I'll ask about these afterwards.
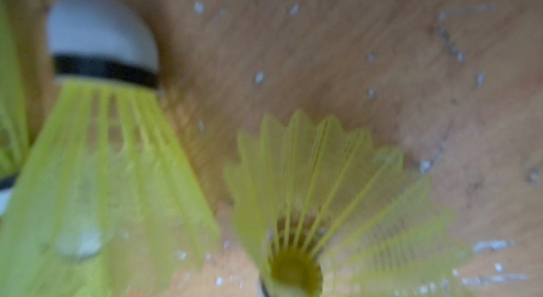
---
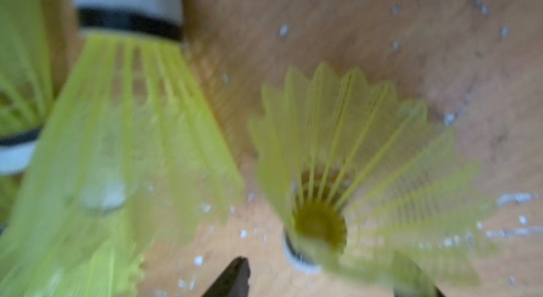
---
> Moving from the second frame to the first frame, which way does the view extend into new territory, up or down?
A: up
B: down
A
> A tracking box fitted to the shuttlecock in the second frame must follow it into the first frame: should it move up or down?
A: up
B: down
B
